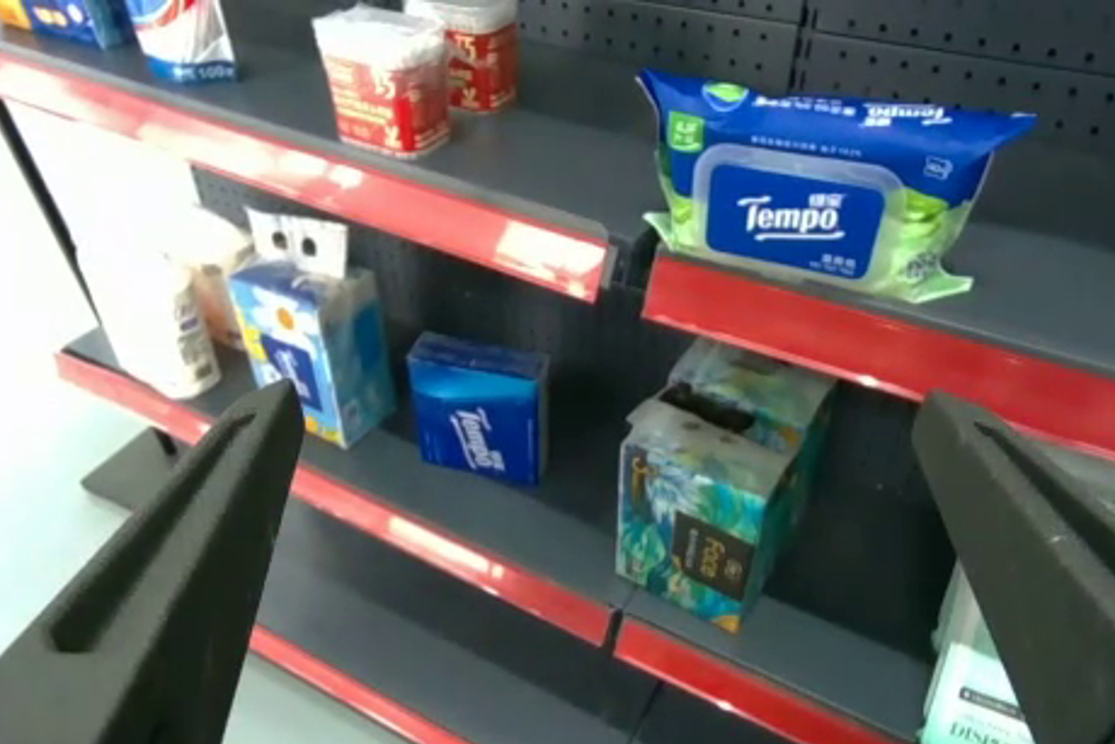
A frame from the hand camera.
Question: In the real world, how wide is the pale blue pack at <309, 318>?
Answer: The pale blue pack at <309, 318> is roughly 167 millimetres across.

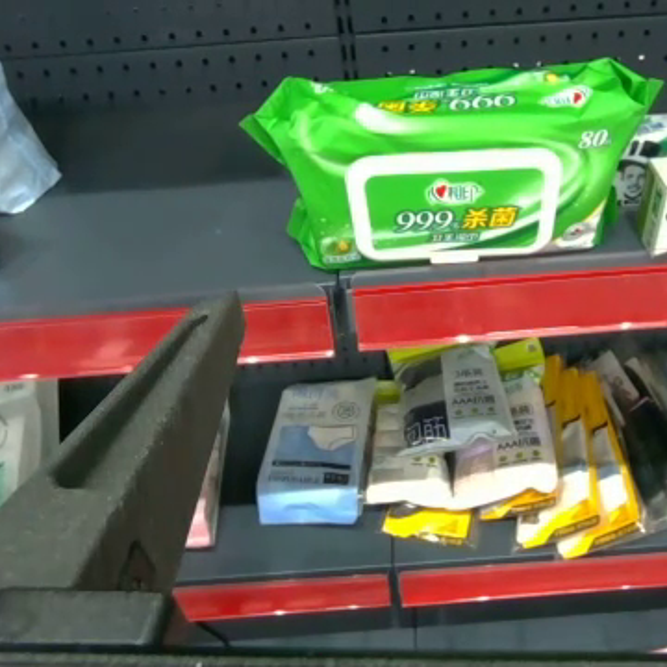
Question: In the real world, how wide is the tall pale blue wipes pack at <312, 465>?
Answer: The tall pale blue wipes pack at <312, 465> is roughly 118 millimetres across.

